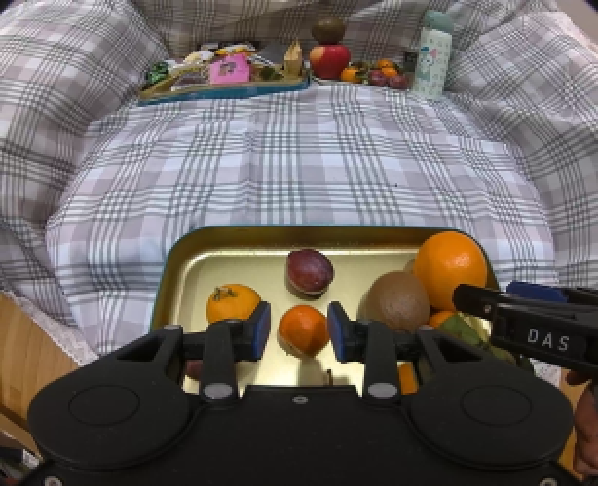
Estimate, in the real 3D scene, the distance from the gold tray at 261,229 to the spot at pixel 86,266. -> approximately 20.4 cm
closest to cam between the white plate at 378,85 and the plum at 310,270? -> the plum
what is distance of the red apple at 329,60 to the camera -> approximately 41.8 cm
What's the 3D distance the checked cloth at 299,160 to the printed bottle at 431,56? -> approximately 36.7 cm
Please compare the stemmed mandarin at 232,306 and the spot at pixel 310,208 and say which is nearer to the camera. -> the stemmed mandarin at 232,306
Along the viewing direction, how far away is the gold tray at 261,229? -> approximately 24.7 cm
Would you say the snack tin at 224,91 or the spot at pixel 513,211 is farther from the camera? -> the snack tin at 224,91
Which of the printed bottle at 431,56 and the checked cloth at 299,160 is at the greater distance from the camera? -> the printed bottle
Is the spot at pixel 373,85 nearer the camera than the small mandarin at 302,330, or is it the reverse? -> the small mandarin at 302,330
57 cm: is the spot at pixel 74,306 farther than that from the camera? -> no
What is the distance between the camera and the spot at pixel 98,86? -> approximately 30.5 cm
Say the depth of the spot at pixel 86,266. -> approximately 23.7 cm
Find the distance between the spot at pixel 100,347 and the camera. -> approximately 21.2 cm
